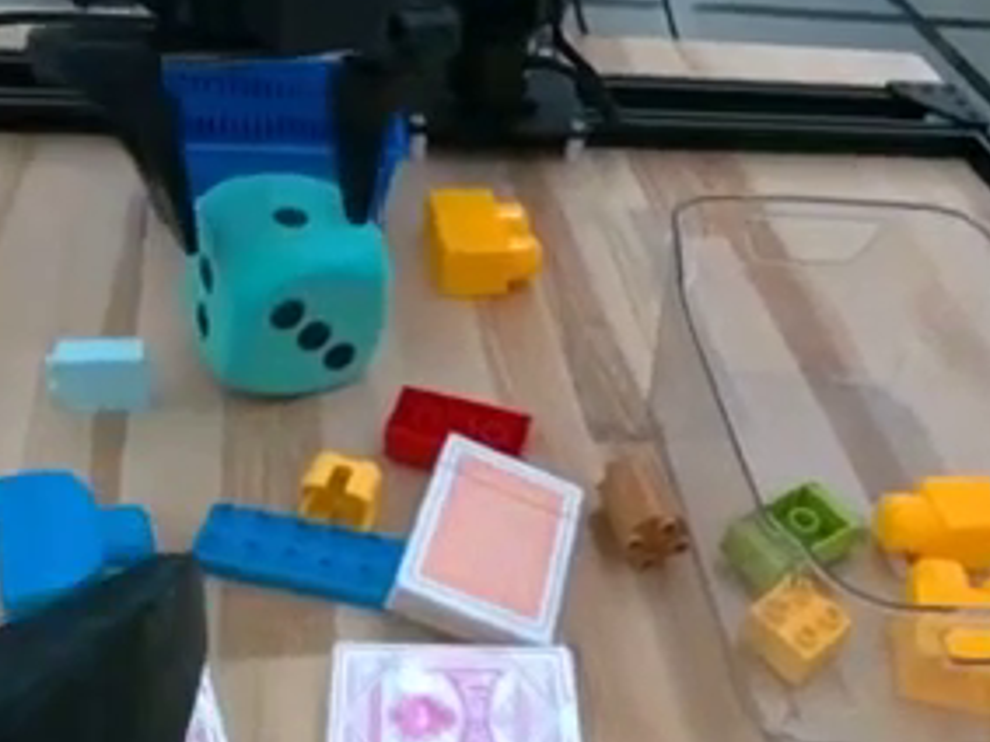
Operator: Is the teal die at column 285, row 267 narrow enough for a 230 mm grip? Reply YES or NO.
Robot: YES.
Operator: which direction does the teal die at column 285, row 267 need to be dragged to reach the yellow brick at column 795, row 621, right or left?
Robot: Right.
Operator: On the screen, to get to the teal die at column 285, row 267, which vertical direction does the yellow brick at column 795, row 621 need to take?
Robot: Up.
